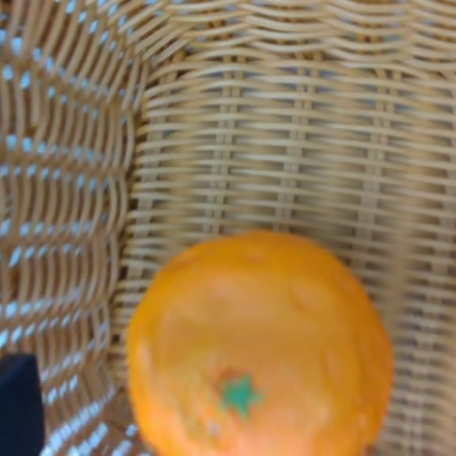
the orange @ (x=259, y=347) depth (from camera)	14 cm
